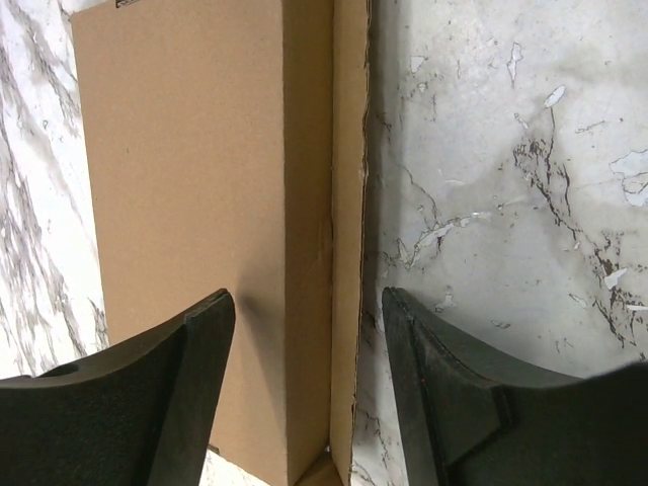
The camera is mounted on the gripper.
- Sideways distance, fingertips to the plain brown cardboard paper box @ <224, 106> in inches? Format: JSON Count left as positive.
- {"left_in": 1}
